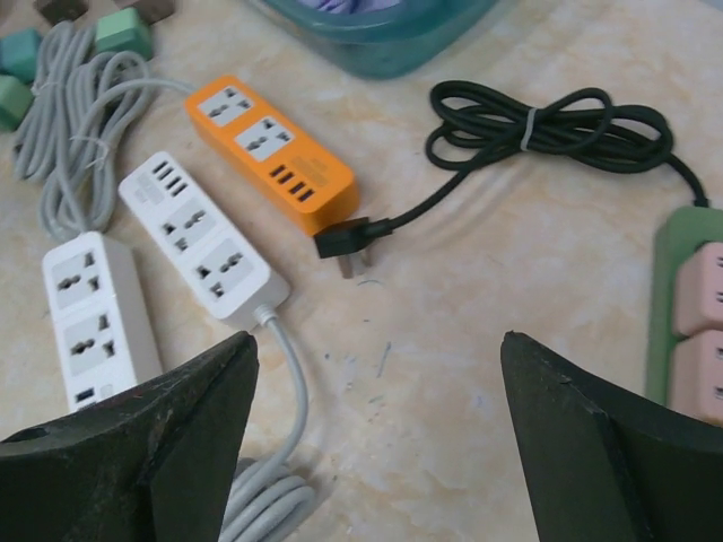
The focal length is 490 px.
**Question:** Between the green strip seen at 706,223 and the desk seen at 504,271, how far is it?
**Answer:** 12.3 centimetres

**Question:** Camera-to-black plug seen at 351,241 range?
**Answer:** 31.8 centimetres

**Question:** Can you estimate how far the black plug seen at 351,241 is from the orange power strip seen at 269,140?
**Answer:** 10.8 centimetres

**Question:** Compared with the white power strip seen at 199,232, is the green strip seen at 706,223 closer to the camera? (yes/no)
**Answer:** yes

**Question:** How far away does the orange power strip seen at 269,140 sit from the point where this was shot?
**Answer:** 36.4 centimetres

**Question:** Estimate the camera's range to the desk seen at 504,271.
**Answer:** 32.3 centimetres

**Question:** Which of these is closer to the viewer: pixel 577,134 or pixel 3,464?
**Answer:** pixel 3,464

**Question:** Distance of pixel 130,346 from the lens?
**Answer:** 33.1 centimetres

